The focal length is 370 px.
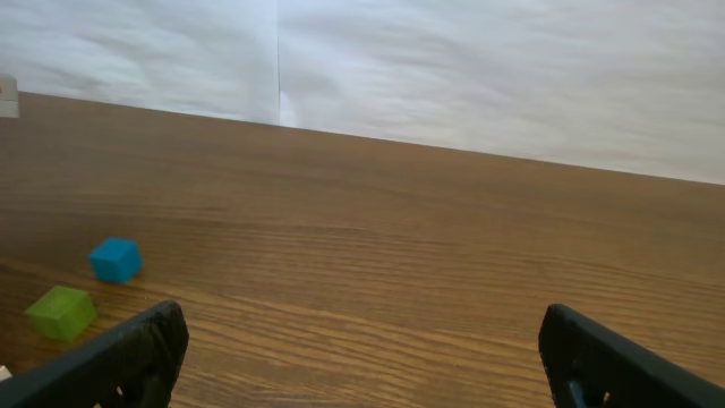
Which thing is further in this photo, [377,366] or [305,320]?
[305,320]

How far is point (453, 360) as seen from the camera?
283 mm

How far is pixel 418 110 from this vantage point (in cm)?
59.8

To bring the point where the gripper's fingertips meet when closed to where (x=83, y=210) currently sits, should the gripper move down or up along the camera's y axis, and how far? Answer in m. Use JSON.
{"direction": "up", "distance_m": 0.028}

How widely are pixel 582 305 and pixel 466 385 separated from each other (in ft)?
0.514

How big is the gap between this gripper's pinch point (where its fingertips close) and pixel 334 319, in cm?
21.9

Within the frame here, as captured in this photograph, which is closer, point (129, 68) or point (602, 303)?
point (602, 303)

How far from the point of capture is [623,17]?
0.485 m

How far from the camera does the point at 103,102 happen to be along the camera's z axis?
67.2 centimetres

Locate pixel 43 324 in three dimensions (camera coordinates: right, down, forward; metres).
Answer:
(-0.223, 0.082, 0.259)

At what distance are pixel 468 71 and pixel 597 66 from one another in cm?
17.7

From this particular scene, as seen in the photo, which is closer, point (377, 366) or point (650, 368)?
point (650, 368)

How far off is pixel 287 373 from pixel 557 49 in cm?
53.8

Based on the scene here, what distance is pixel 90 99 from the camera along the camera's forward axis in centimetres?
67.4

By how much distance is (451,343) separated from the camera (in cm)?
29.6

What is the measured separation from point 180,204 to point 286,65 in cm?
29.1

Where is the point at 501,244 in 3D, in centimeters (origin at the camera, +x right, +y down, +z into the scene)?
(15.7, 4.0, 41.5)

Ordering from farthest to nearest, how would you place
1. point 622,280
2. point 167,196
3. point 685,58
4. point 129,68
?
1. point 129,68
2. point 685,58
3. point 167,196
4. point 622,280

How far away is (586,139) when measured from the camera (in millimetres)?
582

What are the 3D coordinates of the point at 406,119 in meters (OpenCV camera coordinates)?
(0.074, -0.145, 0.610)

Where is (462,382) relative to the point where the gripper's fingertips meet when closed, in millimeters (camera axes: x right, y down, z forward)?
(74, 96, 168)

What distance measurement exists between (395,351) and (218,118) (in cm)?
53.1

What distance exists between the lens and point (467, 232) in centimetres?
42.9

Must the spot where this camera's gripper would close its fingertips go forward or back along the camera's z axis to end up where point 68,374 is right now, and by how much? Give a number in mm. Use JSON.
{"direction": "back", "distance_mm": 35}

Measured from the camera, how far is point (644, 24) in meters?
0.485

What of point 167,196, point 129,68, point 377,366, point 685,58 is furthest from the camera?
point 129,68

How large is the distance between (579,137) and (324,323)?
510mm
